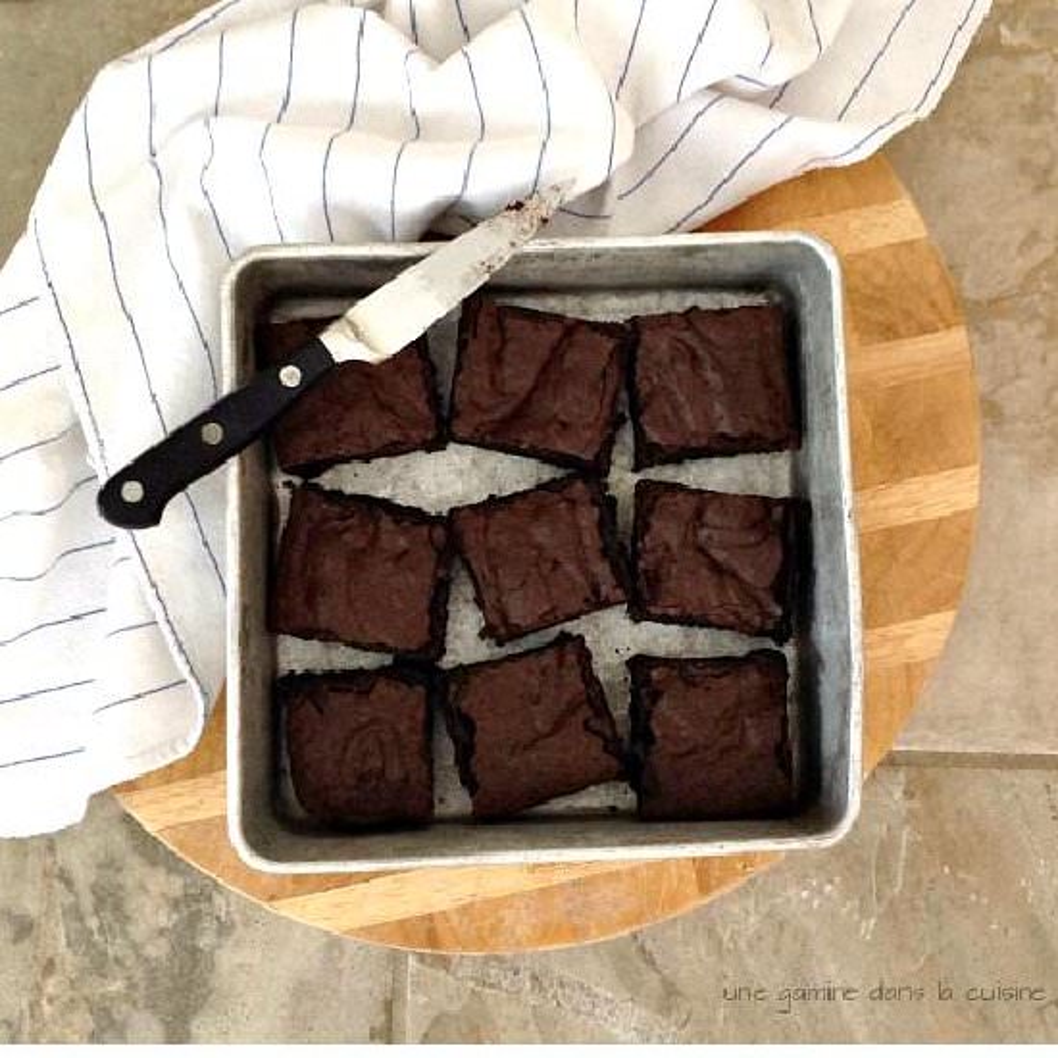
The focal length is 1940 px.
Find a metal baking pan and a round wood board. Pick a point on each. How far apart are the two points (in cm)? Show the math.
Metal baking pan: at (604, 631), depth ≈ 71.8 cm
Round wood board: at (893, 579), depth ≈ 71.1 cm
Gap across the image ≈ 10.7 cm
Depth gap = 71.8 - 71.1 = 0.7 cm
Total distance = sqrt(gap across the image^2 + depth gap^2) = sqrt(10.7^2 + 0.7^2) = 10.7 cm
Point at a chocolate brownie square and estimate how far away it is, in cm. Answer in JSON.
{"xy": [362, 574], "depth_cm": 69.6}
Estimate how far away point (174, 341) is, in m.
0.698
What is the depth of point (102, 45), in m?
0.895
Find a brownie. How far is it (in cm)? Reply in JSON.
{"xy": [354, 404], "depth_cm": 69.9}
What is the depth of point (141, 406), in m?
0.695
